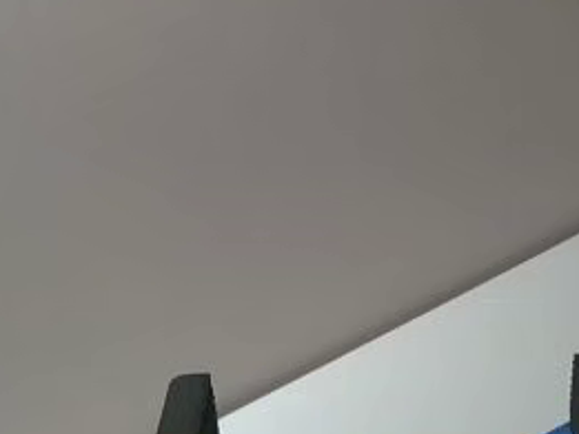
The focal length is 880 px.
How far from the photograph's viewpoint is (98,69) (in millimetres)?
505

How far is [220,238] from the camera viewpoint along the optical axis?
0.56 meters

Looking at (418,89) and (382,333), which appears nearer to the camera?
(418,89)

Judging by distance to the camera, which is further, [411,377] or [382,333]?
[382,333]

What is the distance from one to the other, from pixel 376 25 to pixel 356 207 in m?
0.12

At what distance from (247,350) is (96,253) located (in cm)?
12.1

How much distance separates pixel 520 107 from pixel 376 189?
0.399 feet

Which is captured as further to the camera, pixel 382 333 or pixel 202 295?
pixel 382 333

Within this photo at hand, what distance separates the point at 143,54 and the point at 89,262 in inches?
5.06

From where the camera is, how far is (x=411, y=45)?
565mm

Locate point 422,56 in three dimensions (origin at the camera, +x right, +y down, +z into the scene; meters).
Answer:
(0.089, -0.107, 0.570)

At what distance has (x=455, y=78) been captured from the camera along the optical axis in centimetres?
58.3

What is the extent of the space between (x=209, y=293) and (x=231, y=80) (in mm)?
137

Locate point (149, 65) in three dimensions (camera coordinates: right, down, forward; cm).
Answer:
(-8.2, -9.0, 51.3)

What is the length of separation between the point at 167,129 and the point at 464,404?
9.49 inches

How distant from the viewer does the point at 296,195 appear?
1.868ft

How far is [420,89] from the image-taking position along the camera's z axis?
22.74 inches

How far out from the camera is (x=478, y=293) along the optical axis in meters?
0.62

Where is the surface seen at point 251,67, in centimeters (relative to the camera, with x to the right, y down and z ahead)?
(-2.3, -9.3, 53.4)

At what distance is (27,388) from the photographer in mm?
547

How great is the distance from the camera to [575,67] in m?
0.61
